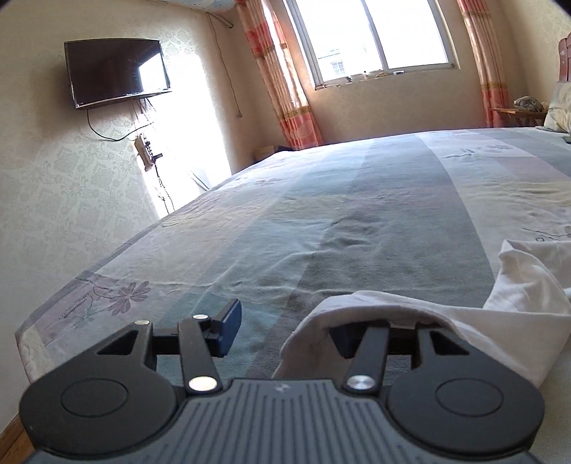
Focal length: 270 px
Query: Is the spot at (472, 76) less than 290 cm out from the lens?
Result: yes
